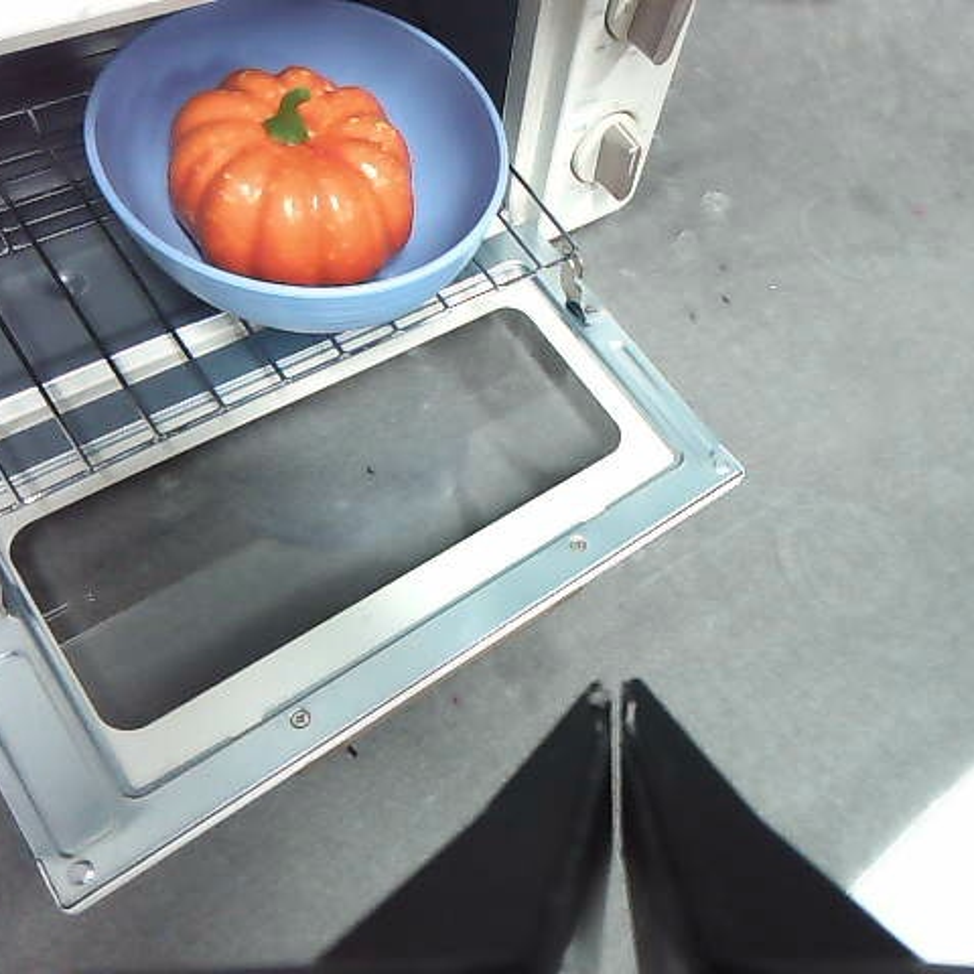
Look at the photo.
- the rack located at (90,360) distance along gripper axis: 26.7 cm
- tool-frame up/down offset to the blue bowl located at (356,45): up by 10.6 cm
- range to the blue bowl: 35.7 cm
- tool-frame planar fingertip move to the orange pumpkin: left by 10.8 cm; up by 6.5 cm
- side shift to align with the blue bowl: left by 10.2 cm
